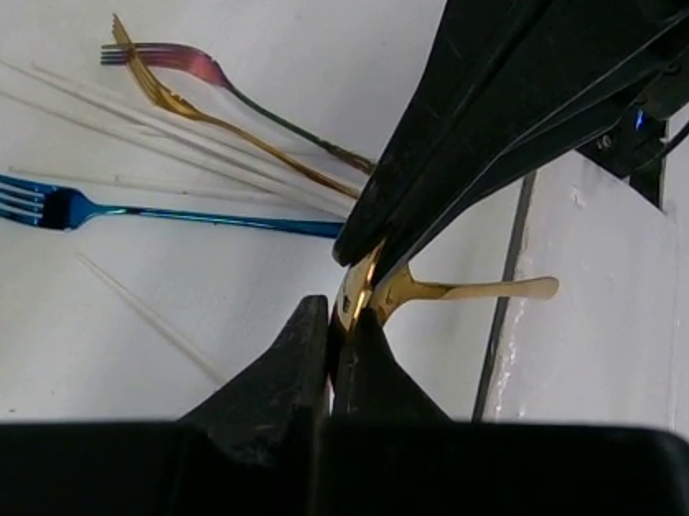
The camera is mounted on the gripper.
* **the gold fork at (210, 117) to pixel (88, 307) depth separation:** 5.9 centimeters.
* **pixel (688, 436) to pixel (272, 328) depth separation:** 10.3 centimeters.
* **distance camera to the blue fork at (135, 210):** 34.5 centimeters.
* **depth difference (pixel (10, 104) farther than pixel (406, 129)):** 21.3 centimeters.
